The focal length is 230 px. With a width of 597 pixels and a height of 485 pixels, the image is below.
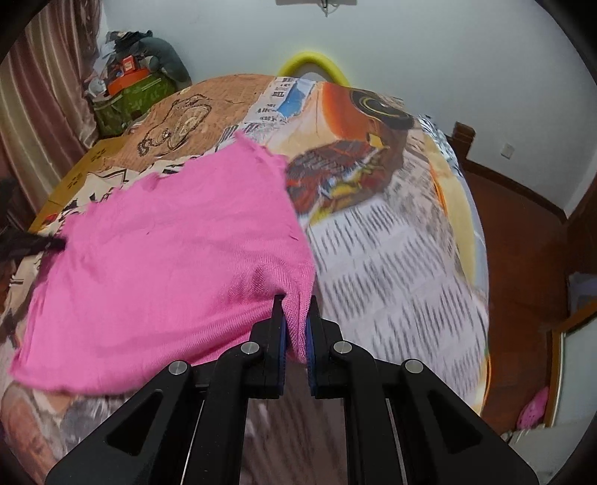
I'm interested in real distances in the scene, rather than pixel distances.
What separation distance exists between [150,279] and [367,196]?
191 millimetres

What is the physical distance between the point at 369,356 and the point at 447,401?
31 mm

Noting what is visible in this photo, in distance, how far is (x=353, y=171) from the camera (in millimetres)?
264

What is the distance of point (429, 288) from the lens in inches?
5.09

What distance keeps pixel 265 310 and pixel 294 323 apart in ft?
0.066

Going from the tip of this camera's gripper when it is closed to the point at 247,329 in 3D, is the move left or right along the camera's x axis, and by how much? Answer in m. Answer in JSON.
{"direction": "left", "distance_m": 0.024}

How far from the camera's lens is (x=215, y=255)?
5.77 inches

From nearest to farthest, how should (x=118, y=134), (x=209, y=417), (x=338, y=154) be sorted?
1. (x=209, y=417)
2. (x=338, y=154)
3. (x=118, y=134)

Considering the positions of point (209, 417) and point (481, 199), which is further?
point (481, 199)

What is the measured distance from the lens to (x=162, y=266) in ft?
0.495

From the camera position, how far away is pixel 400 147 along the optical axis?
32.7 centimetres

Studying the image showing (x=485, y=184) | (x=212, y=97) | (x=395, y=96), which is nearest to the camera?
(x=212, y=97)

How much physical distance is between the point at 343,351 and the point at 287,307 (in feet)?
0.143

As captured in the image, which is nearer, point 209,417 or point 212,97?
point 209,417

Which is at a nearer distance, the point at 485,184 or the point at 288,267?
the point at 288,267

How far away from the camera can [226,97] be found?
47.1cm

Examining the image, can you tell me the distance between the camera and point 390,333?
0.120m

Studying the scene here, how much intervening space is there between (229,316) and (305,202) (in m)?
0.117

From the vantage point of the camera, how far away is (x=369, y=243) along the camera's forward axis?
0.546 ft

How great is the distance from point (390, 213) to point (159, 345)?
0.192m

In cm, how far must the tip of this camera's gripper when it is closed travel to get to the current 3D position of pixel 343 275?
4.7

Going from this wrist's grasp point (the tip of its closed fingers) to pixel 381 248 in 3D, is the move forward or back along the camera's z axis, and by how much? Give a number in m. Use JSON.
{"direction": "forward", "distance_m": 0.031}

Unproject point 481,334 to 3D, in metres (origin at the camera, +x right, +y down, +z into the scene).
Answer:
(0.130, 0.059, 0.109)

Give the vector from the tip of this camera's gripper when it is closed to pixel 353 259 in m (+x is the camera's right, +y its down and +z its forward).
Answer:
(0.044, -0.028, 0.032)

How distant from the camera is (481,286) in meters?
0.217

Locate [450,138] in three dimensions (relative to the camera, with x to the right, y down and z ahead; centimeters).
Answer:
(47.7, -32.7, 51.4)

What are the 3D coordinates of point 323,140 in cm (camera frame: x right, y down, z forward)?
(5.3, -17.5, 34.5)
